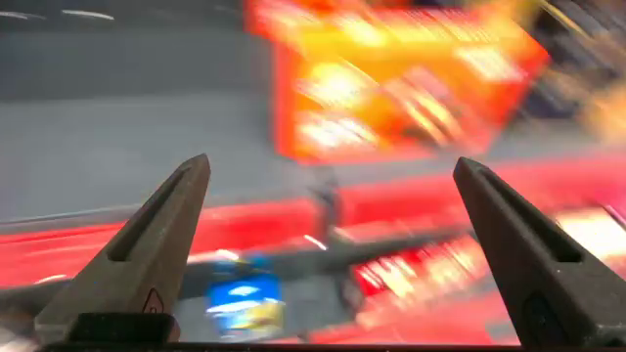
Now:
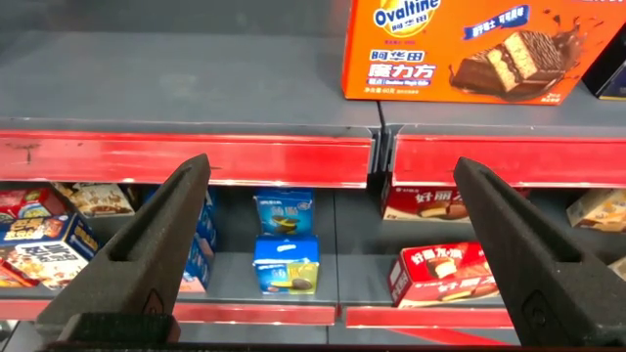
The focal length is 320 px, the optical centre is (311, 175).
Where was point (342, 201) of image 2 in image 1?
hidden
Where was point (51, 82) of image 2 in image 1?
out of view
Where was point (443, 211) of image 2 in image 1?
hidden
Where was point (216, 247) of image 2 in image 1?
hidden
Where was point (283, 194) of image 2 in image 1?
hidden
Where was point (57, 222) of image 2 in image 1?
out of view
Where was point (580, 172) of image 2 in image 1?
hidden
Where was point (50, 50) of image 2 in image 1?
out of view
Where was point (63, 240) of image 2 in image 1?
out of view
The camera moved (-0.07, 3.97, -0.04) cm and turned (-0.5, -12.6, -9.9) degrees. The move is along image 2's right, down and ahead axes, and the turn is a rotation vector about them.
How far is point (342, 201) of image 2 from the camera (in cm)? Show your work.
Same point in image 1: hidden, so can't triangulate
Depth ≈ 67.0 cm
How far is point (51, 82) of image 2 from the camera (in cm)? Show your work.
Same point in image 1: out of view, so can't triangulate
Depth ≈ 27.1 cm
